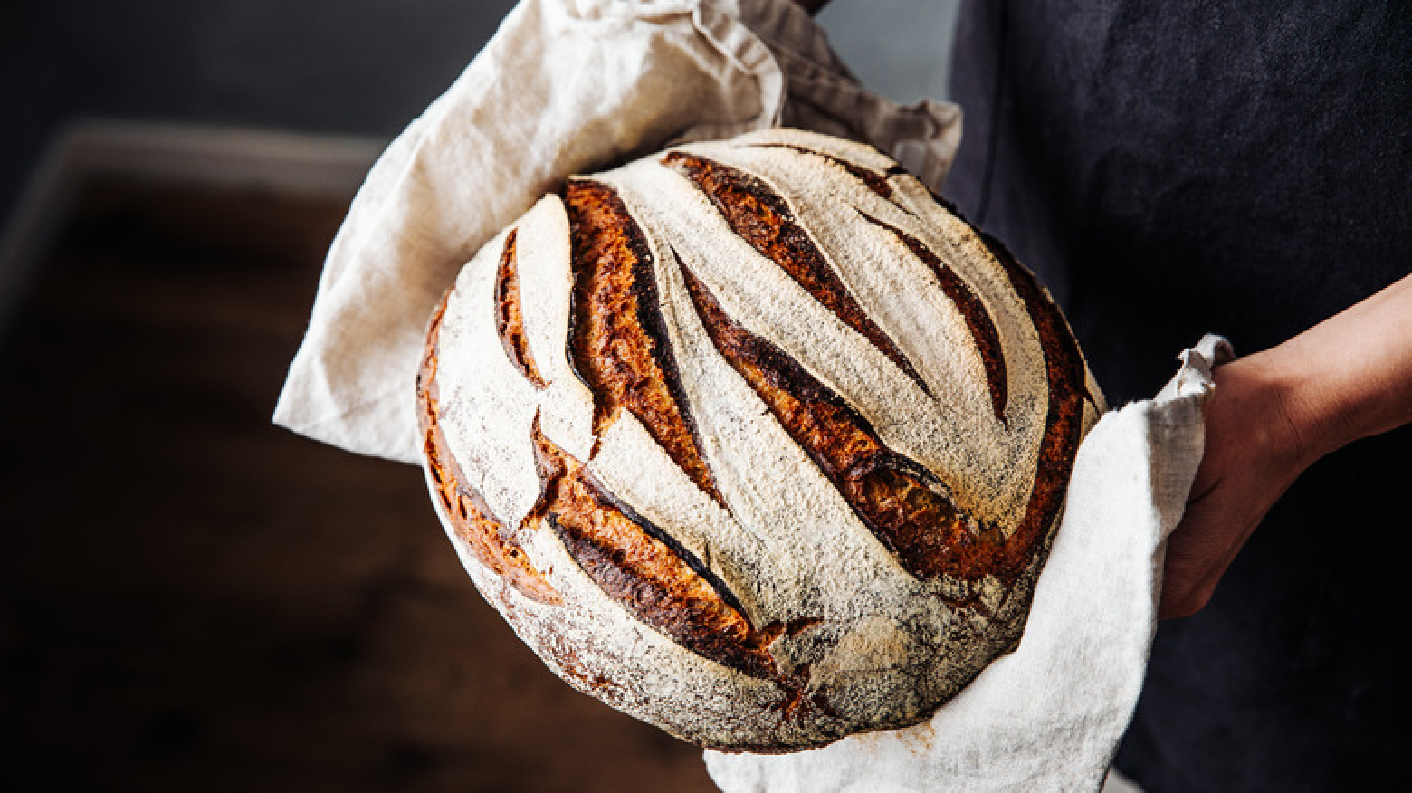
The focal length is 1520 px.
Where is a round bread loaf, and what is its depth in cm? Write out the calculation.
Location: (755, 440)
Edges: (424, 364), (1059, 511)
Span in the image = sqrt((1059 - 424)^2 + (511 - 364)^2) = 652 px
True span ≈ 24.5 cm
Distance from the camera = focal length * true span / span in the image = 1520 * 24.5 / 652 = 57.1 cm
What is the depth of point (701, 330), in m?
0.573
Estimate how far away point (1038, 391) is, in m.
0.584
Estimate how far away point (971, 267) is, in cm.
59.9
